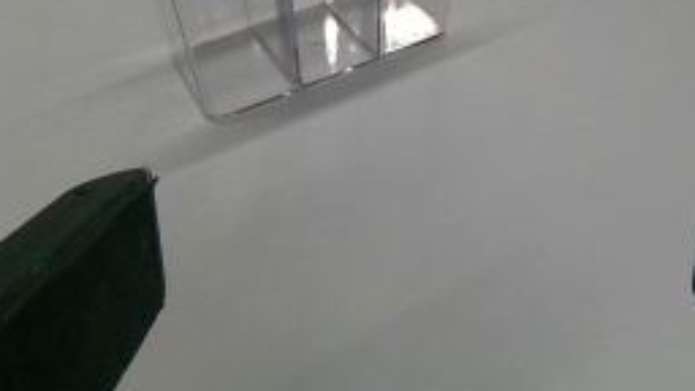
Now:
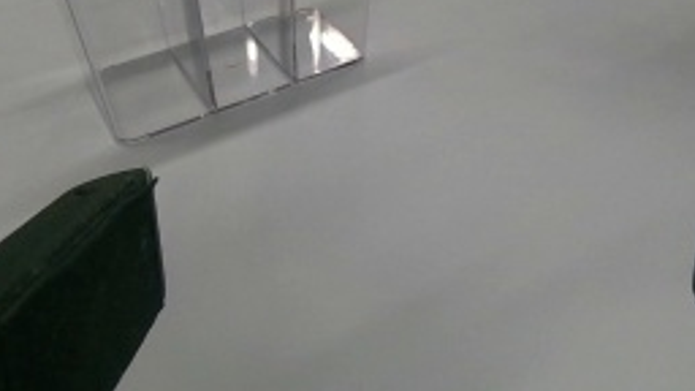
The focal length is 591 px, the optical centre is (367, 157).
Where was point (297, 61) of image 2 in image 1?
[380, 36]
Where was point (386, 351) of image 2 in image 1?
[486, 325]
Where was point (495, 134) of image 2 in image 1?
[583, 108]
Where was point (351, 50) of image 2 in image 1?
[431, 25]
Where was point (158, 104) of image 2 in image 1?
[246, 81]
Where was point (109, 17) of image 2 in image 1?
out of view
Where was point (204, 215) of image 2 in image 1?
[295, 190]
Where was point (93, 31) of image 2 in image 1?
[188, 8]
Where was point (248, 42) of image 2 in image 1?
[327, 20]
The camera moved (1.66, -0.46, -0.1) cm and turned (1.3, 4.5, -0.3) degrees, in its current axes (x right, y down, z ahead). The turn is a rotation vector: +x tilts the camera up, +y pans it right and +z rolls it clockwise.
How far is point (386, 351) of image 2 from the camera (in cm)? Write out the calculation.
In image 1: (486, 325)
Lens distortion: small
Corrected for the turn = (486, 325) rotated by (-1.3, -4.5, 0.3) degrees = (438, 338)
Shift in x = 438 - 386 = 52 px
Pixels from centre = 438 - 367 = 71 px
Depth = (focal length * move right - pixels from centre * move ahead) / shift = (591 * 1.66 - 71 * (-0.1)) / 52 = (981.06 - (-7.1)) / 52 = 988.16 / 52 = 19.0 cm
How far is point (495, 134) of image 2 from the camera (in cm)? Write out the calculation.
In image 1: (583, 108)
Lens distortion: small
Corrected for the turn = (583, 108) rotated by (-1.3, -4.5, 0.3) degrees = (532, 124)
Shift in x = 532 - 495 = 37 px
Pixels from centre = 532 - 367 = 165 px
Depth = (focal length * move right - pixels from centre * move ahead) / shift = (591 * 1.66 - 165 * (-0.1)) / 37 = (981.06 - (-16.5)) / 37 = 997.56 / 37 = 27.0 cm
